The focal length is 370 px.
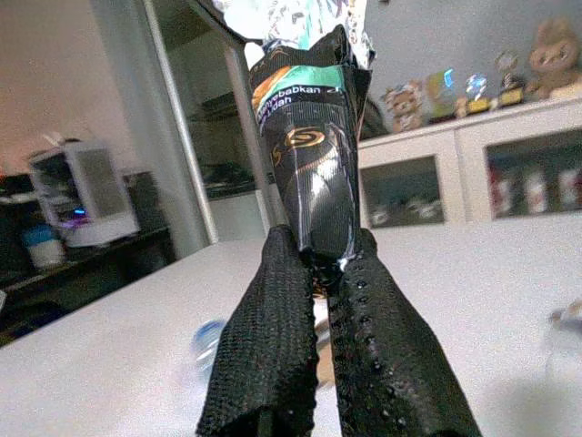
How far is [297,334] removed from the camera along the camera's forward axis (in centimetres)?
6.4

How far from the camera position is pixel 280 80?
12.2 cm

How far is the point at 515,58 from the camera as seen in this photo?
1.108 meters

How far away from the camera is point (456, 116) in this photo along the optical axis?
1.172 metres

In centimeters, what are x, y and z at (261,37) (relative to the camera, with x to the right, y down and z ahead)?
(-1.1, -6.5, 13.4)

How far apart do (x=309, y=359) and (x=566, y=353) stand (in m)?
0.351

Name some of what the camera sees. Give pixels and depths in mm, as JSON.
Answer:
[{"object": "dark snack wrapper", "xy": [315, 163], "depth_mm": 104}]

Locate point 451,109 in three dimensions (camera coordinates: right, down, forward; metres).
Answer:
(0.526, -0.343, 1.199)

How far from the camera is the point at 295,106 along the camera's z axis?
11.7 centimetres

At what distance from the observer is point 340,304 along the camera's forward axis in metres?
0.079

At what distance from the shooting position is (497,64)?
113.0cm

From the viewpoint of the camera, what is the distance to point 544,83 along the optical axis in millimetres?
1069

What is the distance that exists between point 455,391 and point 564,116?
1062 mm

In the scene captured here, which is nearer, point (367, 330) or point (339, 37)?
point (367, 330)

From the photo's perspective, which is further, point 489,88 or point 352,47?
point 489,88

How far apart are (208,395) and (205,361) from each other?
33.9 cm

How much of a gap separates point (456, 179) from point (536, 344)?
0.757 meters

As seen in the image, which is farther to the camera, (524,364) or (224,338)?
(524,364)
